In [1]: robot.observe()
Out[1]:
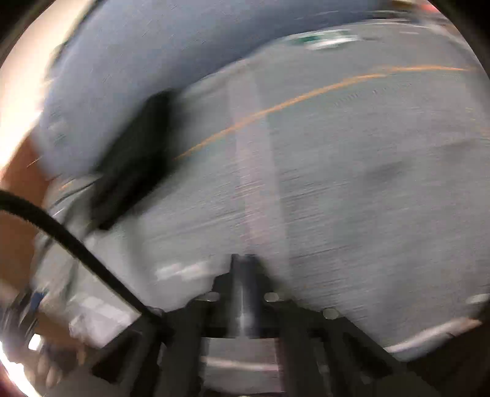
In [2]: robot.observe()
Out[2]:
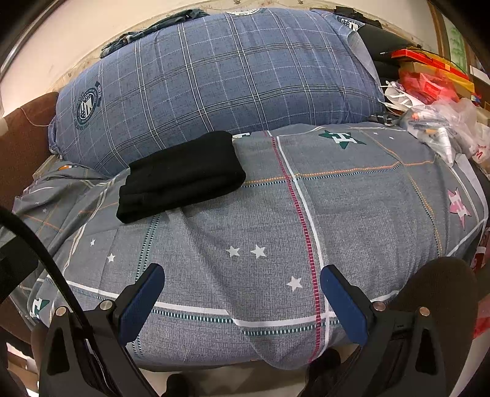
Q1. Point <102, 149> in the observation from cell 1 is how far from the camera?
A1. around 17.2 in

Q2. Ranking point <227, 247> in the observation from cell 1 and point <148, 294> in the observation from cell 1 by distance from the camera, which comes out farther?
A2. point <148, 294> in the observation from cell 1

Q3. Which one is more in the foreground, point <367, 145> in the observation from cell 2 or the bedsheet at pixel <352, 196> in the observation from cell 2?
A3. the bedsheet at pixel <352, 196> in the observation from cell 2

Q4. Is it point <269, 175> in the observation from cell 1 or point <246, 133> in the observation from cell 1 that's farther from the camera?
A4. point <246, 133> in the observation from cell 1

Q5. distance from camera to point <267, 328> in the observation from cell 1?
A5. around 2.7 in

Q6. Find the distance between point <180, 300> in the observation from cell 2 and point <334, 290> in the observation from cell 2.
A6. around 6.8 in

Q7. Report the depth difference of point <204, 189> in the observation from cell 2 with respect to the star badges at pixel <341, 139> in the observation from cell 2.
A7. around -3.6 in

